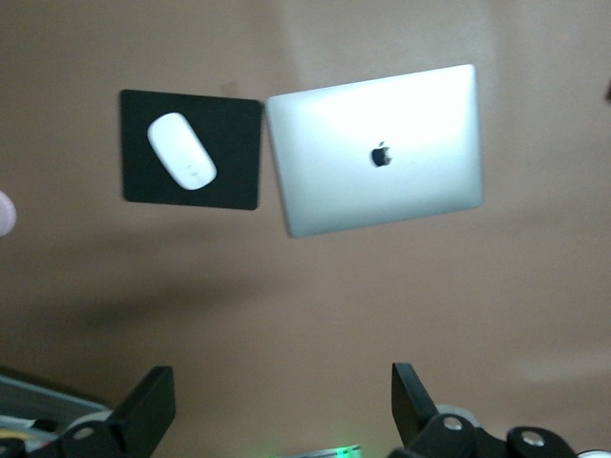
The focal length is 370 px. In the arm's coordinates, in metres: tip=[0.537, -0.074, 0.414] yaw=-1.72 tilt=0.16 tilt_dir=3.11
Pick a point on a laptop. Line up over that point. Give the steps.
Laptop: at (376, 152)
Spot straight below the gripper: (296, 207)
Error right in the picture ≈ 0.122 m
Error up in the picture ≈ 0.079 m
Picture right, in the arm's axes = (cos(yaw), sin(yaw)) = (cos(-1.72), sin(-1.72)) = (-0.149, -0.989)
Picture up, in the arm's axes = (-sin(yaw), cos(yaw)) = (0.989, -0.149)
Move = error right · picture right + error up · picture up = 0.122 · (-0.149, -0.989) + 0.079 · (0.989, -0.149) = (0.060, -0.132) m
Target = tip + move = (0.537, -0.074) + (0.060, -0.132) = (0.597, -0.206) m
Length of the move = √(0.060² + (-0.132)²) = 0.145 m
Lined up before the move (within 0.02 m)? 0.145 ≥ 0.02, so no
